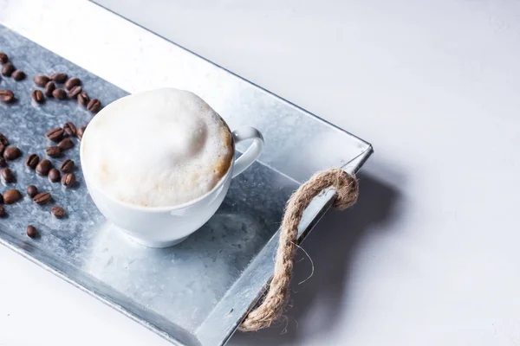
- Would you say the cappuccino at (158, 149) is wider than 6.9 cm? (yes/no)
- yes
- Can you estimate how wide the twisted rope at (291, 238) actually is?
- approximately 1.1 cm
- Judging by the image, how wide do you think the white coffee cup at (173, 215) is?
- approximately 9.3 cm
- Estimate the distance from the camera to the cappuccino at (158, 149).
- approximately 71.6 cm
